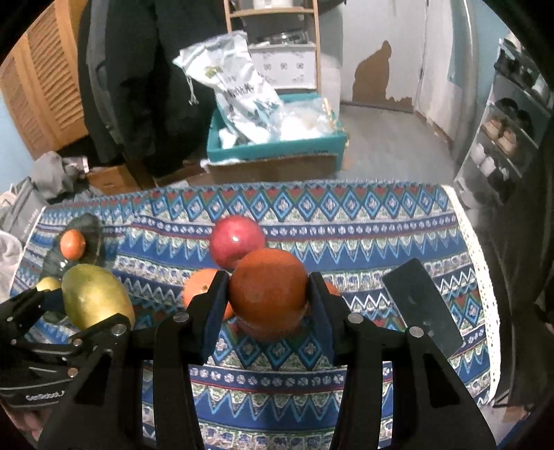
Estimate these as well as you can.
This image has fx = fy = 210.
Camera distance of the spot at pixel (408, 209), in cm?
I'd say 30.0 centimeters.
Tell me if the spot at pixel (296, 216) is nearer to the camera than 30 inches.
yes
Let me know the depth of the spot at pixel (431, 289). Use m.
Depth: 0.221 meters.
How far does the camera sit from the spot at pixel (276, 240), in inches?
Close to 12.0 inches.
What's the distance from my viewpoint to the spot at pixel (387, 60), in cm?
Roughly 101.2 centimeters from the viewpoint.
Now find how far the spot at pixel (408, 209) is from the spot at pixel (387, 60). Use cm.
approx 149.0 centimeters
